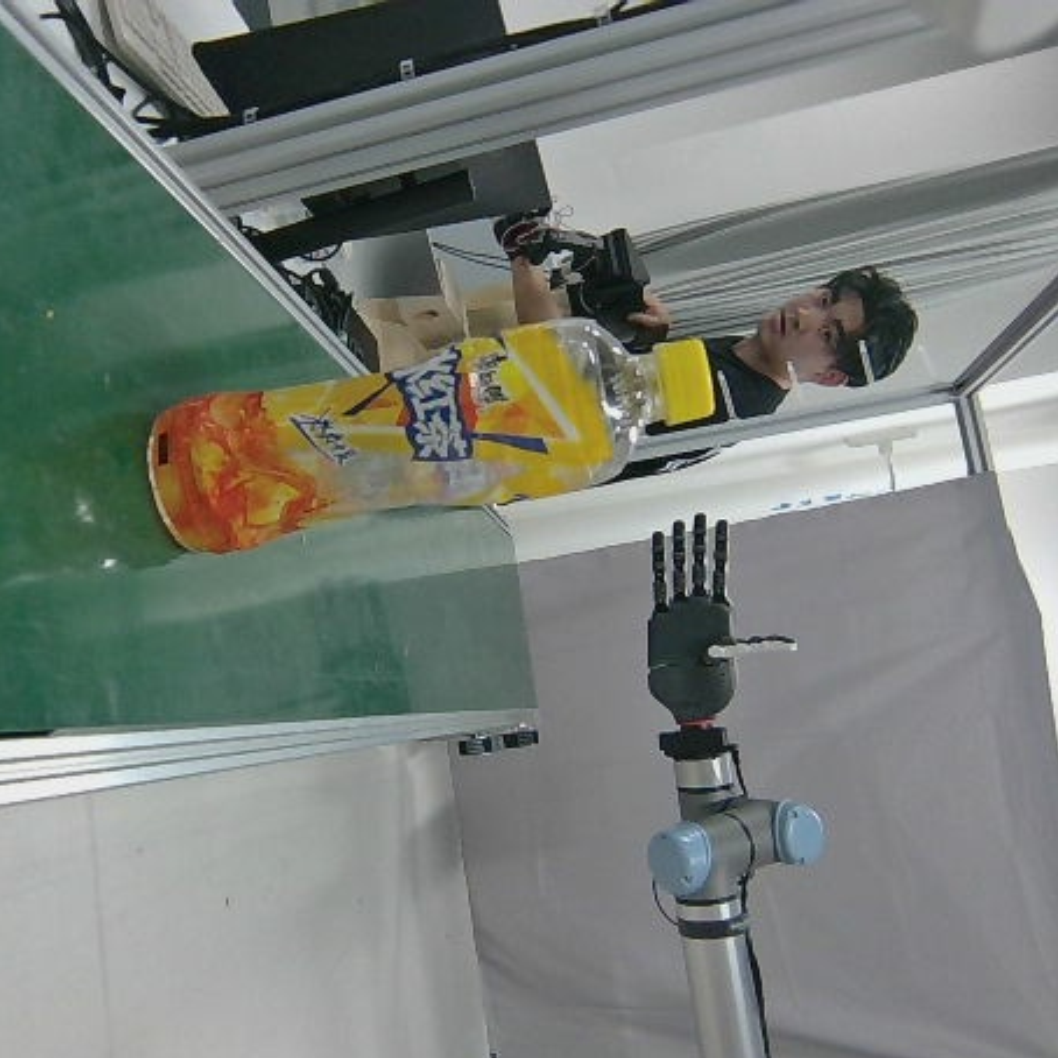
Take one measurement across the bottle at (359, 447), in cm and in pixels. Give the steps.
Physical span ≈ 21.9 cm
Opposite edges: (152, 492), (708, 373)
Span in pixels = √((708 − 152)² + (492 − 373)²) = 569 px
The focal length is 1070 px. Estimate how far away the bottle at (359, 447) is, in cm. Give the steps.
Distance from the camera = focal length × physical span ÷ span in pixels = 1070 × 21.9 ÷ 569 = 41.2 cm
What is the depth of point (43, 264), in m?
0.369
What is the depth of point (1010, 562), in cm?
165.2
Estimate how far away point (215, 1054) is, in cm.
84.5
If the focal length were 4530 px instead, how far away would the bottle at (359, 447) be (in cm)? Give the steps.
Distance from the camera = focal length × physical span ÷ span in pixels = 4530 × 21.9 ÷ 569 = 174.4 cm
